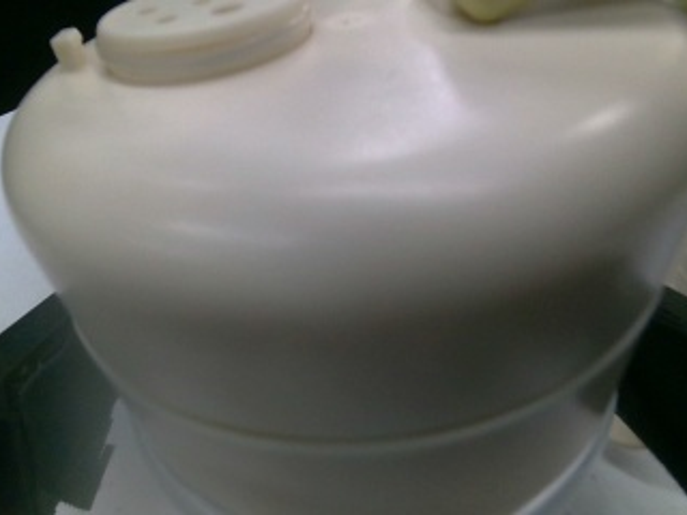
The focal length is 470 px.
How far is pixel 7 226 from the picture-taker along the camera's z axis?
0.232 m

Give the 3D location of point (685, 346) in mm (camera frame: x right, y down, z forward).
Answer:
(48, 12, 68)

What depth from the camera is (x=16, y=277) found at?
0.202m

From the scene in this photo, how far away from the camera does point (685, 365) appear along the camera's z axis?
6.8 centimetres

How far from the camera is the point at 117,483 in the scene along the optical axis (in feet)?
0.426

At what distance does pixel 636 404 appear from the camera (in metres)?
0.075

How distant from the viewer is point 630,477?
0.121 meters

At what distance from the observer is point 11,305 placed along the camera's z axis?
0.616 feet

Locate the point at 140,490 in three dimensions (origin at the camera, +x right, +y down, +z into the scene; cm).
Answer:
(-5.8, 6.6, 12.8)

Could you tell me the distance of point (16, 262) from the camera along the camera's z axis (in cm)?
21.0

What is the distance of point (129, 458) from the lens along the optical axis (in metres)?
0.135

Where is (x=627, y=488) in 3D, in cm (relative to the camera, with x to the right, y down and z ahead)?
(7.0, 5.7, 12.0)
